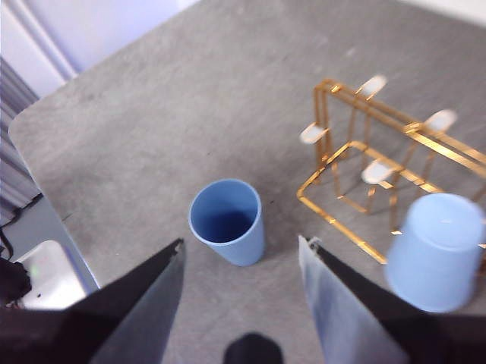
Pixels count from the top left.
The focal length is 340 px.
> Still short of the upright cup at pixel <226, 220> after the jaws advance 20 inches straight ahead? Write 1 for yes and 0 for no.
0
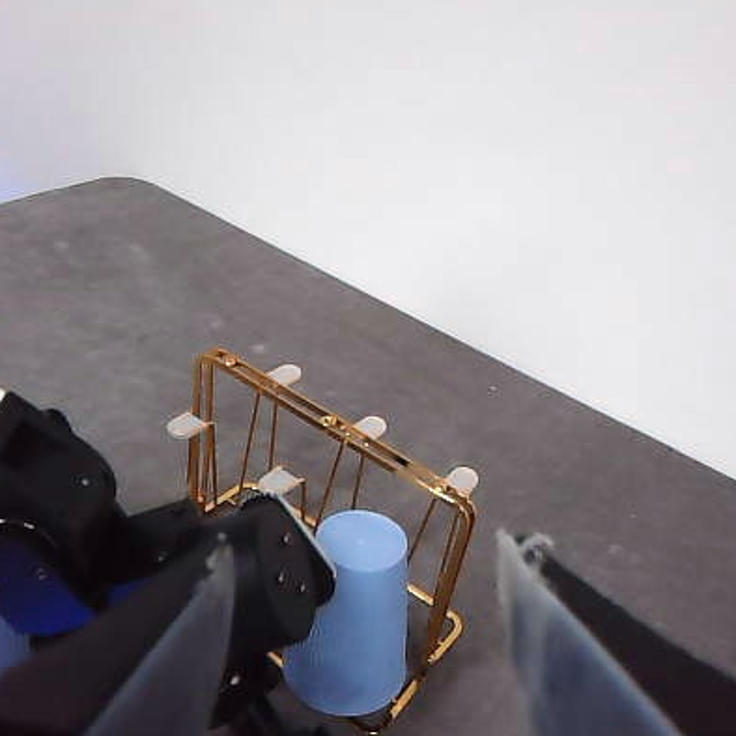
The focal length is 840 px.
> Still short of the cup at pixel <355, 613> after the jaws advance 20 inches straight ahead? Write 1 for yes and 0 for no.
0
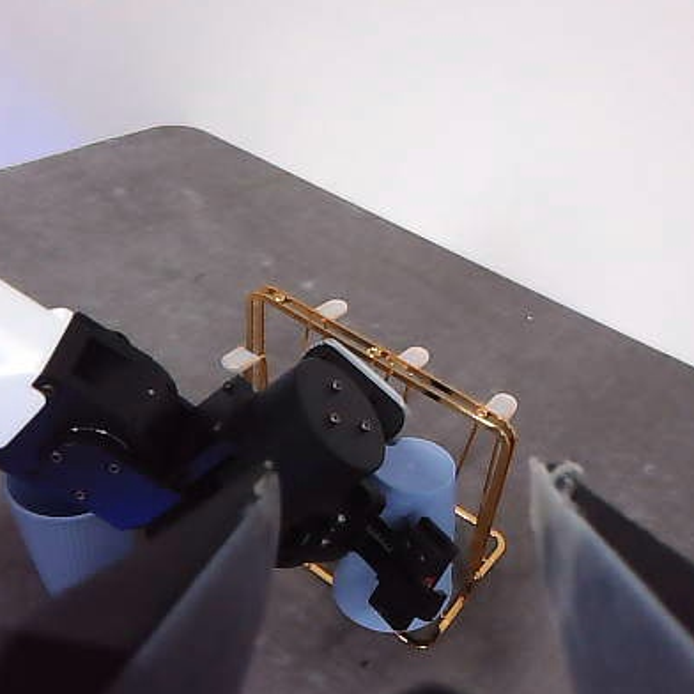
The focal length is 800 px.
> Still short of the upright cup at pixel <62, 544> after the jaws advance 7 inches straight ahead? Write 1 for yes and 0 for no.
1
